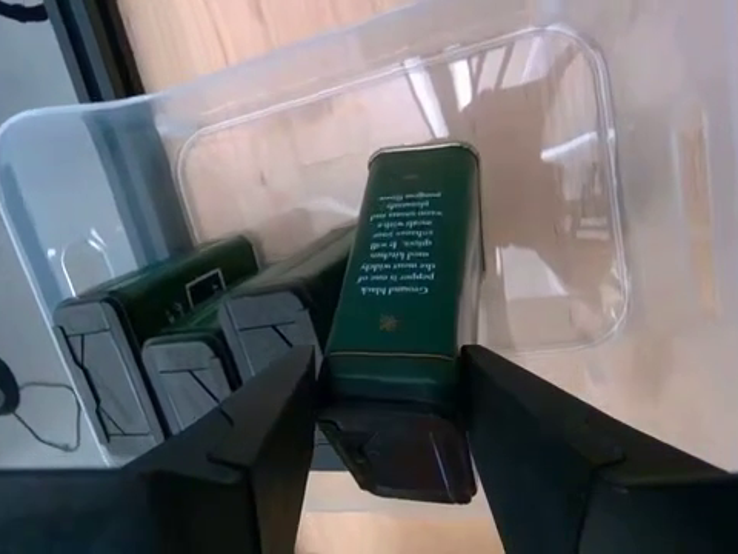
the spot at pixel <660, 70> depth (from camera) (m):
0.164
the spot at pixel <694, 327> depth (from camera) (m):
0.184
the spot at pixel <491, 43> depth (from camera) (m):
0.175
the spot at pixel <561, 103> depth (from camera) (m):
0.175
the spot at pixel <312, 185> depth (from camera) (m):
0.206
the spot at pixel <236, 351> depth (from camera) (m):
0.133
